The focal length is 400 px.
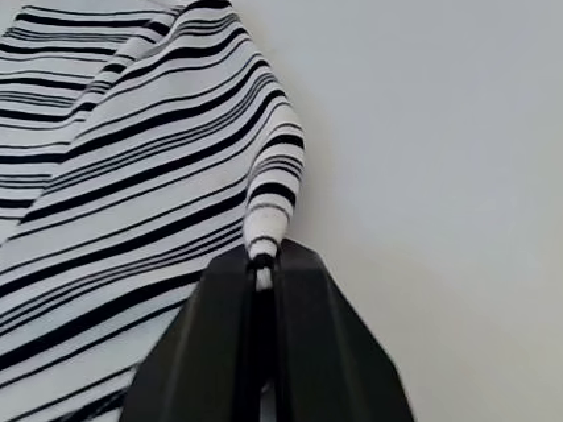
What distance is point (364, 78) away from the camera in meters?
0.143

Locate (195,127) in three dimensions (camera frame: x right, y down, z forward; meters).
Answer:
(-0.028, -0.028, 0.132)

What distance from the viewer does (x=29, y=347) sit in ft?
0.341

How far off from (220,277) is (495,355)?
0.213ft

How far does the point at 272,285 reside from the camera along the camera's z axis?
0.081 m

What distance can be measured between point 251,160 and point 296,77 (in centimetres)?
4.8

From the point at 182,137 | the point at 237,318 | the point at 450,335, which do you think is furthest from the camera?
the point at 182,137

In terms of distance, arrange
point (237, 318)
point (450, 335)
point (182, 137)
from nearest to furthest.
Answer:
point (237, 318)
point (450, 335)
point (182, 137)

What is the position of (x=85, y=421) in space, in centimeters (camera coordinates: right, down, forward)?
(-4.5, 4.8, 9.2)

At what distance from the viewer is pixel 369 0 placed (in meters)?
0.165

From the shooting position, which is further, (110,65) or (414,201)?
(110,65)

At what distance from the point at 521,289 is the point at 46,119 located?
16.2cm

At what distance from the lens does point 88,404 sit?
0.307ft

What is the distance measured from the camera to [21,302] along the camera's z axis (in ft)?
0.362

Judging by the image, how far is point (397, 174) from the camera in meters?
0.120

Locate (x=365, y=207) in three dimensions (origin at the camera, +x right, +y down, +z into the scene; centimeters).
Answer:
(2.4, -0.1, 11.4)

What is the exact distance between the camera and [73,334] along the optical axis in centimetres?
10.2

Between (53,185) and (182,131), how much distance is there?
0.045 m

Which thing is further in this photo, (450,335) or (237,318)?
(450,335)

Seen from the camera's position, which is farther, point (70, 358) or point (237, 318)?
point (70, 358)

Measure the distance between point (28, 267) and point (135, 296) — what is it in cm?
3.8

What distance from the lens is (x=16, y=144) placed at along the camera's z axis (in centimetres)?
14.4

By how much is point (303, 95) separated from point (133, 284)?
8.5cm
